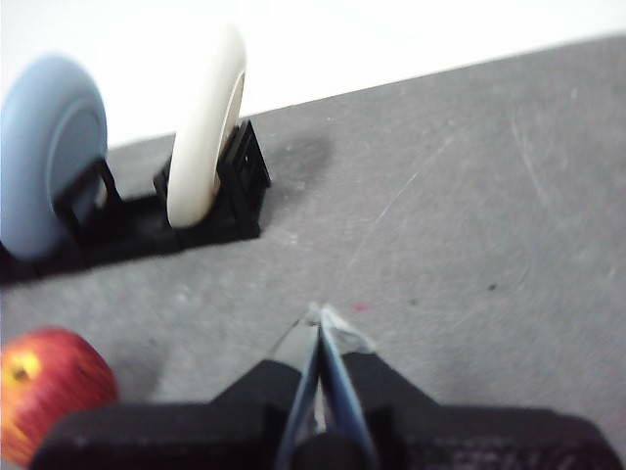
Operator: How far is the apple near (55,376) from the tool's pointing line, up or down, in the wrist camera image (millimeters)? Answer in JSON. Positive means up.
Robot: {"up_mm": -91}
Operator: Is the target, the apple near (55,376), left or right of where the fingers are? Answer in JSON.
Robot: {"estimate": "left"}
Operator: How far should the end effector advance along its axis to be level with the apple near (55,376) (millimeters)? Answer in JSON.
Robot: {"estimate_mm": 86}
